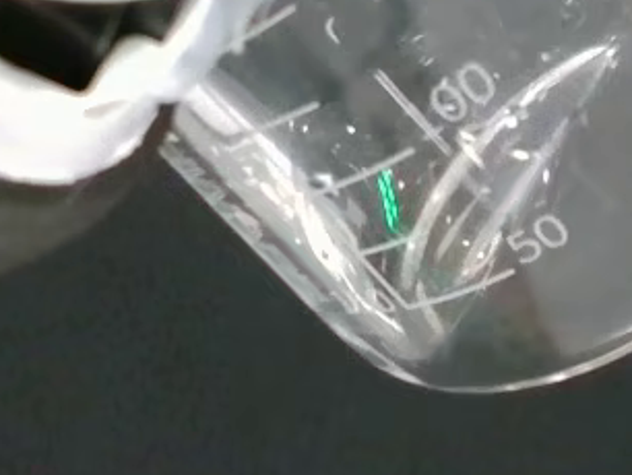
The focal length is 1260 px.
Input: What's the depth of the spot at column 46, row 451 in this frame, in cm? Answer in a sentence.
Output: The z-distance from the camera to the spot at column 46, row 451 is 25.0 cm.
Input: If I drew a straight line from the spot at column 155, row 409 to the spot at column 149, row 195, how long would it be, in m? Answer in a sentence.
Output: In the real scene, the spot at column 155, row 409 and the spot at column 149, row 195 are separated by 0.045 m, point to point.
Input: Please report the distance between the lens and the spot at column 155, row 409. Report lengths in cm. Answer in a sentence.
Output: The estimated depth of the spot at column 155, row 409 from the camera is 26.1 cm.
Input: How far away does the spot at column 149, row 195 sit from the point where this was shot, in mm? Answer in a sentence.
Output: The spot at column 149, row 195 is at a depth of 264 mm.
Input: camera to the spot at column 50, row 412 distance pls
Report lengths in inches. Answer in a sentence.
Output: The distance from the camera to the spot at column 50, row 412 is 9.9 in.
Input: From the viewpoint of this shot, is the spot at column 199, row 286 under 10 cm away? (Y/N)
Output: N.
